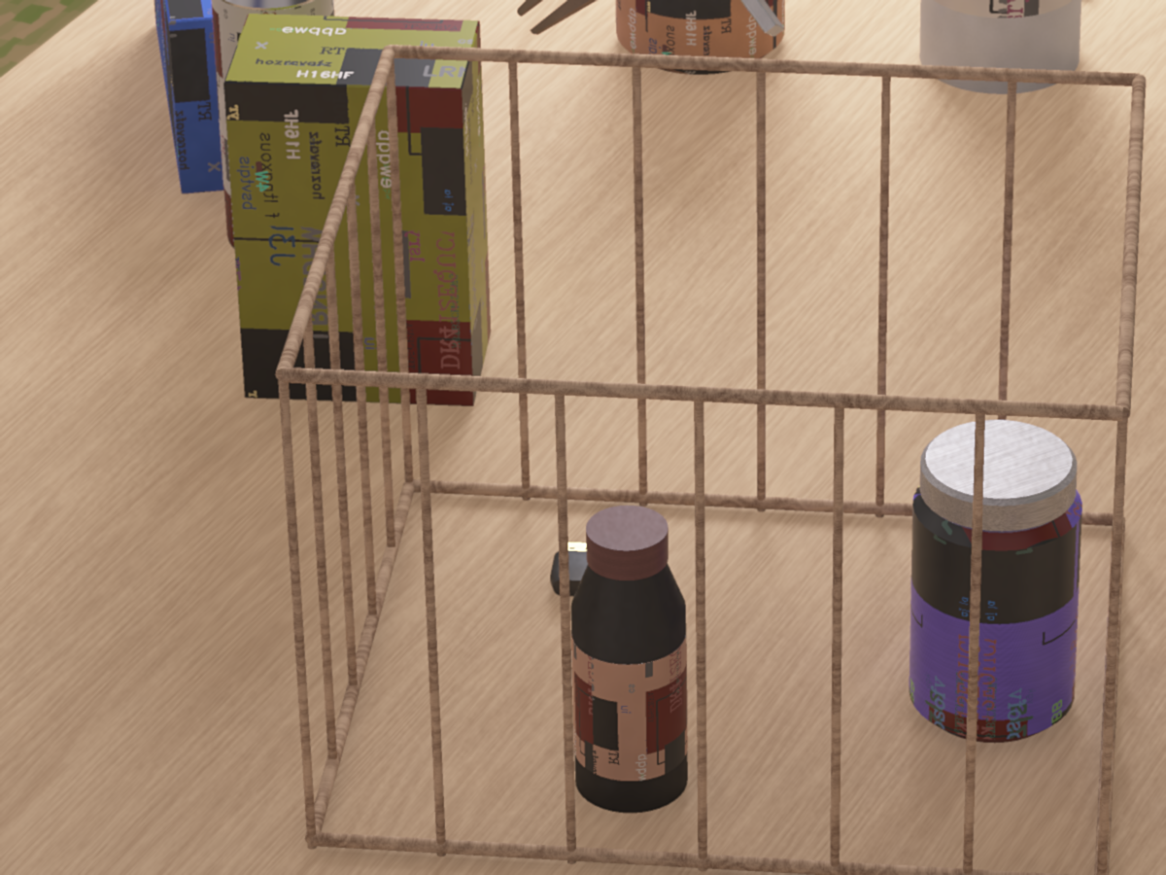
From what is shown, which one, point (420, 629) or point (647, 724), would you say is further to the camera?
point (420, 629)

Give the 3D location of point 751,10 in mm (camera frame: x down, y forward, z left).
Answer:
(-177, 2010, -70)

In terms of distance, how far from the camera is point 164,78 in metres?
2.29

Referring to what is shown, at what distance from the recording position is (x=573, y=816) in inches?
69.75

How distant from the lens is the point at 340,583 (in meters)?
1.94

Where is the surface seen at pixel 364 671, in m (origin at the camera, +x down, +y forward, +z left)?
(0.091, 1.883, 0.084)

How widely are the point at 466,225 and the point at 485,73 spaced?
0.31 m

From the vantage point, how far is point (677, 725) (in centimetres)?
179.8

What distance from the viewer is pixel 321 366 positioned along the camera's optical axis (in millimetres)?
2049

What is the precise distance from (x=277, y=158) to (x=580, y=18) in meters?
0.39

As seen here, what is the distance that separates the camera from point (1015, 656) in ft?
5.95

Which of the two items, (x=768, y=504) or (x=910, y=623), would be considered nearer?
(x=910, y=623)

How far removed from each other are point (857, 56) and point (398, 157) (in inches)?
15.27

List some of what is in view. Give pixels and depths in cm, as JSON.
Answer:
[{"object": "bottle", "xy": [629, 666], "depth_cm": 177.3}, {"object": "jar", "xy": [1011, 581], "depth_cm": 179.5}]

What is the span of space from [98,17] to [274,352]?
37.2 centimetres

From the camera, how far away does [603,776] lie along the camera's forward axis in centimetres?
180.2

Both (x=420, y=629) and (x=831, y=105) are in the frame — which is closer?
(x=420, y=629)

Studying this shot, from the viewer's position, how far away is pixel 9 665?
1898mm
